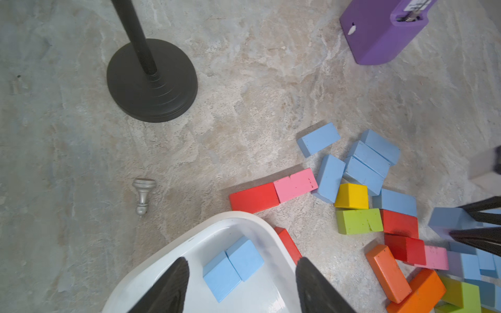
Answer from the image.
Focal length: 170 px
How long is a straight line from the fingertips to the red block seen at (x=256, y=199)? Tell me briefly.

Something like 12.2 cm.

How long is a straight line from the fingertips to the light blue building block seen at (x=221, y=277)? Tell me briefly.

Something like 10.1 cm.

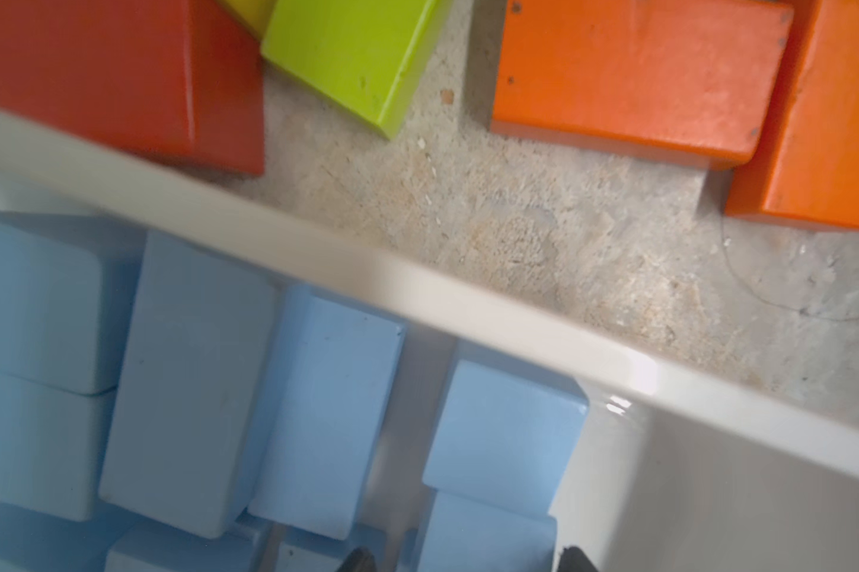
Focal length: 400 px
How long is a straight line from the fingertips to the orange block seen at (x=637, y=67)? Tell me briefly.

Something like 11.2 cm.

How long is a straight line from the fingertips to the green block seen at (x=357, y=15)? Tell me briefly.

Something like 11.8 cm.

